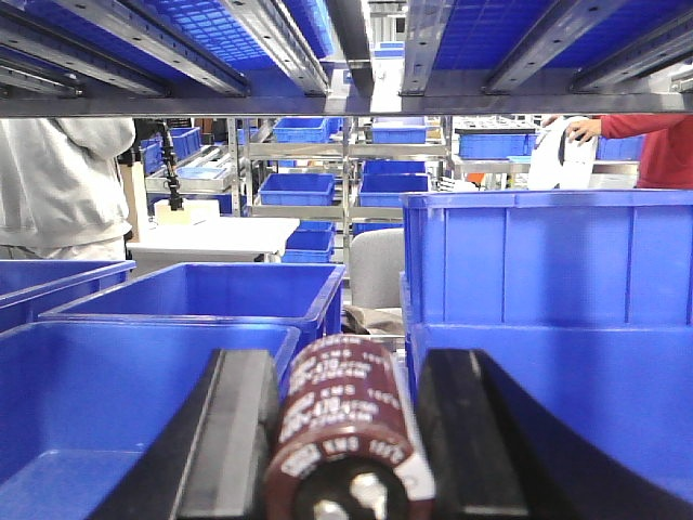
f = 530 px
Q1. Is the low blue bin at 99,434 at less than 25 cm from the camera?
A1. no

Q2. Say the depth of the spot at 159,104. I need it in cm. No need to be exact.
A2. 97 cm

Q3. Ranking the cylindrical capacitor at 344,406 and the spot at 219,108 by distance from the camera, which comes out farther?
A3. the spot at 219,108

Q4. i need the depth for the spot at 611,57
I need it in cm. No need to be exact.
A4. 77 cm

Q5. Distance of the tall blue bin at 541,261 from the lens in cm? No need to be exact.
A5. 58 cm

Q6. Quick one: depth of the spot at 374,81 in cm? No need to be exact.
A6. 88 cm

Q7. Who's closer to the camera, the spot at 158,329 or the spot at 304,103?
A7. the spot at 158,329

